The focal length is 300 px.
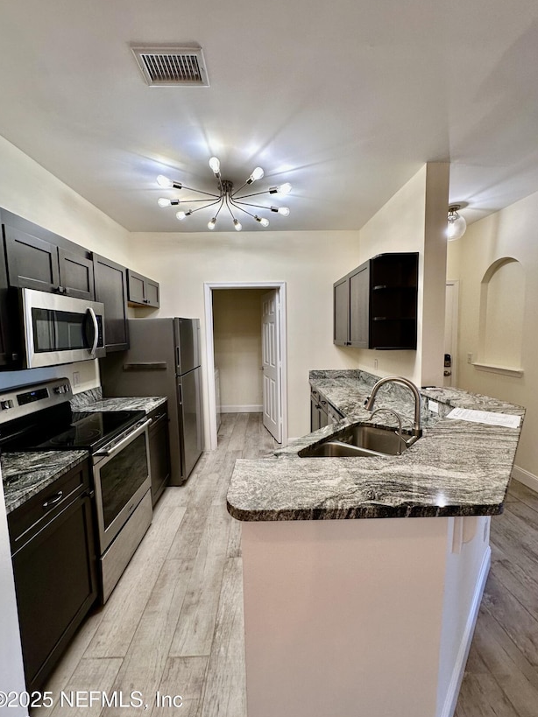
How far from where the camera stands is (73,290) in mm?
2082

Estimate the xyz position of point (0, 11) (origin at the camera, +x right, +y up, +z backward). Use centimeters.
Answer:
(-101, 130, -115)

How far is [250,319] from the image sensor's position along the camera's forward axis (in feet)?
19.1

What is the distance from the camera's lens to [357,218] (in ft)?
11.3

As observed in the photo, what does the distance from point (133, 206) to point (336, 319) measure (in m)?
2.50

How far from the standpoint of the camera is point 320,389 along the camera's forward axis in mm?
3321

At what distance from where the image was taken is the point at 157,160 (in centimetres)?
218

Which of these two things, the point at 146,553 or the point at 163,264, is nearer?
the point at 146,553

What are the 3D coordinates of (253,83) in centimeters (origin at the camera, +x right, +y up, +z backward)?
(-8, 135, -150)

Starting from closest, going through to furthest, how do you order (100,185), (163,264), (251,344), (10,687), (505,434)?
(10,687)
(505,434)
(100,185)
(163,264)
(251,344)

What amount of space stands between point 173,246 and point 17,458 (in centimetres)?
294

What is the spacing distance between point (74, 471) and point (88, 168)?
214 centimetres

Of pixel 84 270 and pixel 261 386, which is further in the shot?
pixel 261 386

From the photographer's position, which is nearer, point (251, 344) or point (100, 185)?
point (100, 185)

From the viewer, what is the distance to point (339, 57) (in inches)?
53.4

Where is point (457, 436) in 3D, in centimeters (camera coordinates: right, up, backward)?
(88, -36, -141)

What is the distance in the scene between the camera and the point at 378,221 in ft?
10.6

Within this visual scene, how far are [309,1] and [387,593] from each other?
6.66 ft

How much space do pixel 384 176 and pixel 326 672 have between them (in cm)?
296

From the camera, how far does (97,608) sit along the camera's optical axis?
1701mm

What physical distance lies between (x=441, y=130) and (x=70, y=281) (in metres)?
2.56

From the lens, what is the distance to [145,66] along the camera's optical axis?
139 centimetres

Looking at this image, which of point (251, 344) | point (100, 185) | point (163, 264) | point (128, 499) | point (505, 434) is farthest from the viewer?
point (251, 344)
